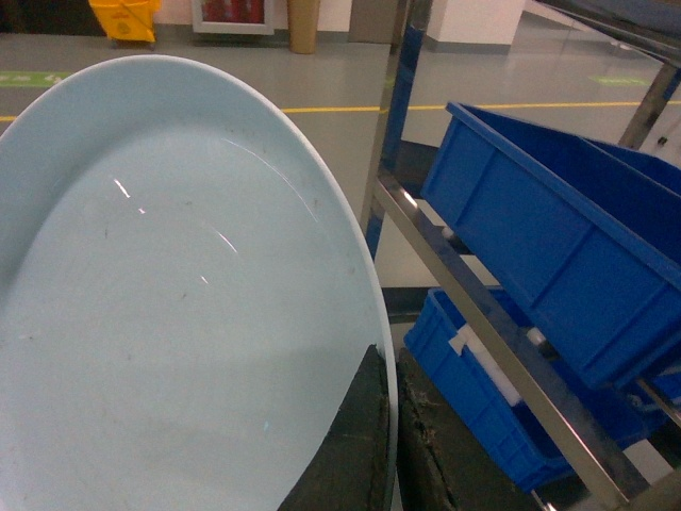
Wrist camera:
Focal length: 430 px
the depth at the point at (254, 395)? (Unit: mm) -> Roughly 119 mm.
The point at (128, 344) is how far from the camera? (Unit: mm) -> It's 137 mm away.
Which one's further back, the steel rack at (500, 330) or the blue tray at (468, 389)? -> The blue tray, by depth.
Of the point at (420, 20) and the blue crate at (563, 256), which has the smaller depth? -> The blue crate at (563, 256) is closest.
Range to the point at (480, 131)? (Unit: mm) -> I'd say 645 mm.
